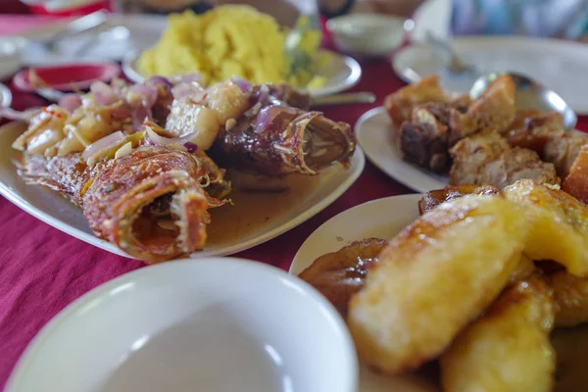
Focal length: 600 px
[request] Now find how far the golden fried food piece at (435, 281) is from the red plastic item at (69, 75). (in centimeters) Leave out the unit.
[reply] 43.3
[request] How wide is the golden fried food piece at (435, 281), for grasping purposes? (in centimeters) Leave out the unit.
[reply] 5.4
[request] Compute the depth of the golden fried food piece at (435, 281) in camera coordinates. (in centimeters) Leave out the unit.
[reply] 28.2
